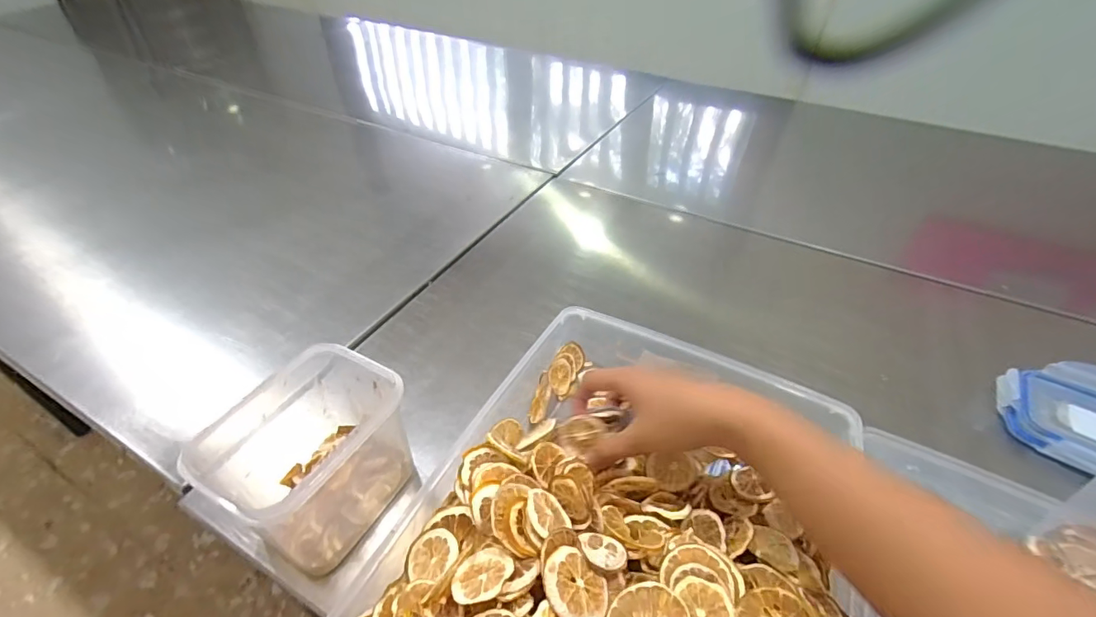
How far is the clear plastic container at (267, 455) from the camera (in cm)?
36.9
